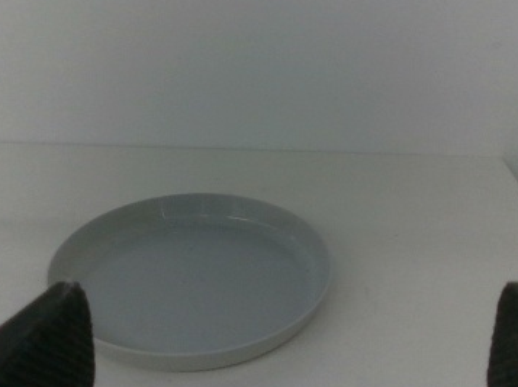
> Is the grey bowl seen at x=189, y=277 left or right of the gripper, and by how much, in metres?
Left: 0.053 metres
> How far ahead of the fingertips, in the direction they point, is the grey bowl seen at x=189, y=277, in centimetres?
29.5 centimetres
